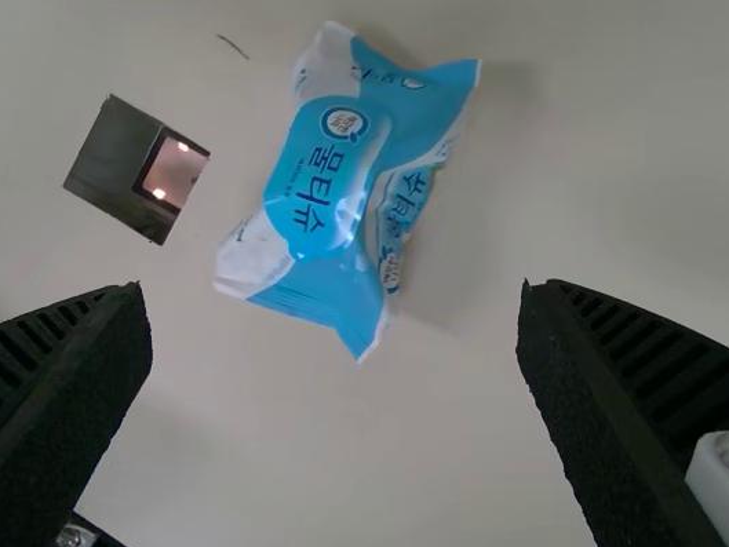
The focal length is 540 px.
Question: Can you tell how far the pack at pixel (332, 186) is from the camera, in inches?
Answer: About 8.0 in

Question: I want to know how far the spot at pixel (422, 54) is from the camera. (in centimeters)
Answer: About 27.4 cm

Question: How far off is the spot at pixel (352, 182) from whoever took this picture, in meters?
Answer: About 0.202 m

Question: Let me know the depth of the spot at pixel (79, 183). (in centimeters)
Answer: About 30.7 cm

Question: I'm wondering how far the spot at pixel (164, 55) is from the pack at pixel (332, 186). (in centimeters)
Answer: About 16.1 cm

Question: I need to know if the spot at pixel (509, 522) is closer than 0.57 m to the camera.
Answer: Yes

